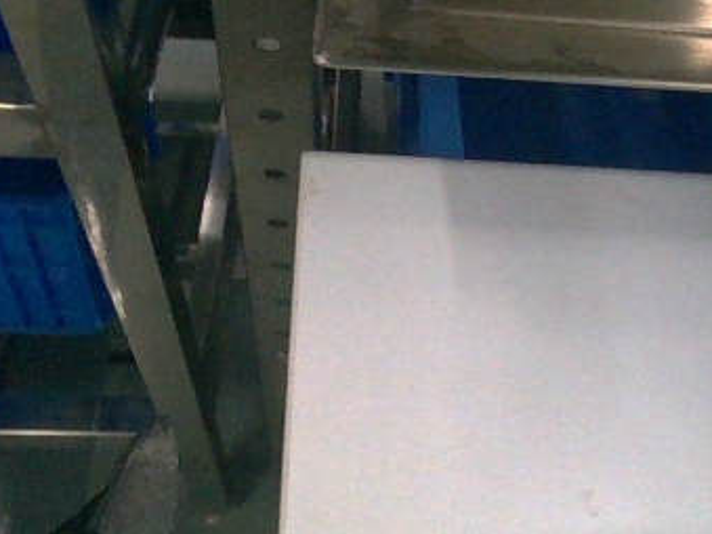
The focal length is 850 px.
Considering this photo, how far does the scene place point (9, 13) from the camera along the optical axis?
369mm

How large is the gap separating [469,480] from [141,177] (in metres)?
0.294

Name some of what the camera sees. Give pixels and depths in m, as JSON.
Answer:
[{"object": "metal rack post", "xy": [248, 112], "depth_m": 0.465}]

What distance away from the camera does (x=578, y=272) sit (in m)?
0.302

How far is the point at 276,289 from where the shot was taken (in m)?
0.628

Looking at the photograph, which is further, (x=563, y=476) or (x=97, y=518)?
(x=563, y=476)

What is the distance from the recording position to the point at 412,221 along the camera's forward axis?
31.1 centimetres

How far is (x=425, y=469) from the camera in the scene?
10.19 inches

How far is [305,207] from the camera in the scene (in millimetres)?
312

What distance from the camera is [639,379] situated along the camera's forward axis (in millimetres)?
279

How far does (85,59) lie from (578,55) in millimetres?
238

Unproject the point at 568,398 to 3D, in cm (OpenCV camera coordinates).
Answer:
(7.1, 4.4, 27.4)

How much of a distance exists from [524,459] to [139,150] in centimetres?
29.6

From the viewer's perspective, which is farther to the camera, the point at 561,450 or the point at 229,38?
the point at 229,38

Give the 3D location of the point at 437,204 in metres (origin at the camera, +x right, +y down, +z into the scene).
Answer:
(0.031, -0.023, 0.316)

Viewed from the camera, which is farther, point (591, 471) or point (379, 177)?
point (379, 177)

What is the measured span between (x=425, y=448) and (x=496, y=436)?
2.4 cm

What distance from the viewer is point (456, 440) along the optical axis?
26.5 cm
